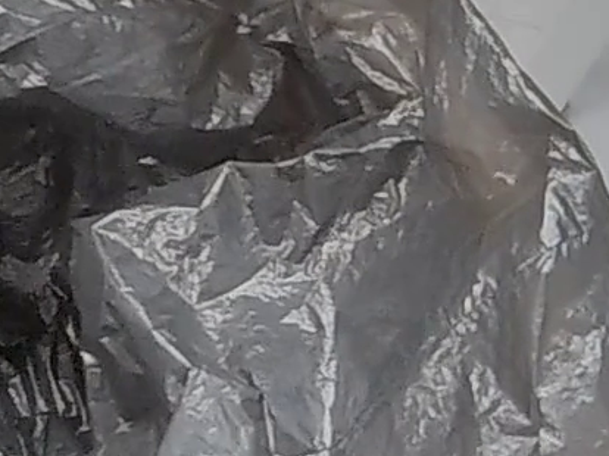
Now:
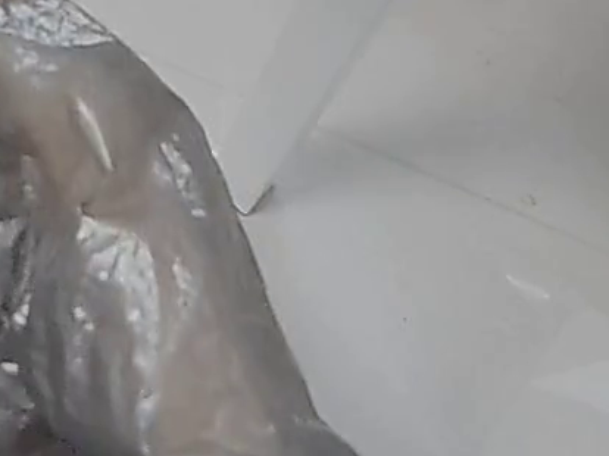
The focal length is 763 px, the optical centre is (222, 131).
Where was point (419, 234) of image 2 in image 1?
out of view
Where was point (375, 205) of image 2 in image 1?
out of view
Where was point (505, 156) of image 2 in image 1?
out of view
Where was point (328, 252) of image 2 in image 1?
out of view
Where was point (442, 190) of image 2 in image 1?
out of view
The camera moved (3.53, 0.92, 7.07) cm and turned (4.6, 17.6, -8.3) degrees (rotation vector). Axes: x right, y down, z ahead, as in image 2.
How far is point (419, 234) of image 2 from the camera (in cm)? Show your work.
Match in image 1: out of view, so can't triangulate
Estimated depth: about 37.0 cm
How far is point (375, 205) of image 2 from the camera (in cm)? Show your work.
Match in image 1: out of view, so can't triangulate
Estimated depth: about 37.0 cm
